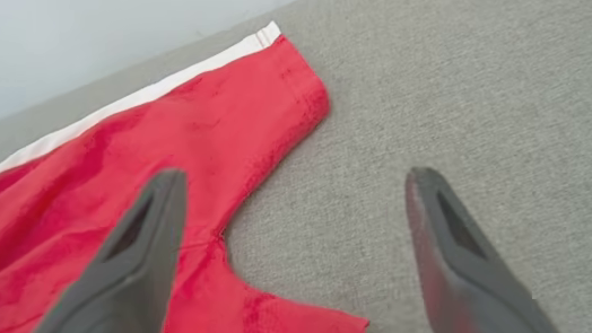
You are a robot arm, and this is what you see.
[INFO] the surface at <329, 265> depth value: 24.8 centimetres
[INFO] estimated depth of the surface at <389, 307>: 22.7 centimetres
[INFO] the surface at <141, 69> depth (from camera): 46.0 centimetres
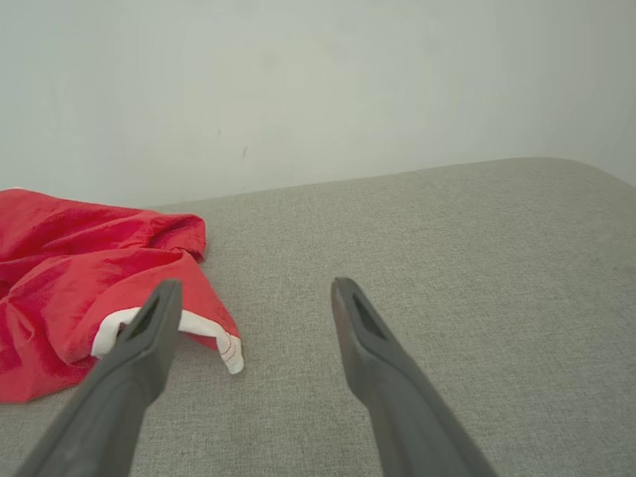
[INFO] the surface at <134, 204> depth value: 59.1 centimetres
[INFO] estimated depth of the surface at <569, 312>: 25.5 centimetres
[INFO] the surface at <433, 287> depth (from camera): 27.5 centimetres
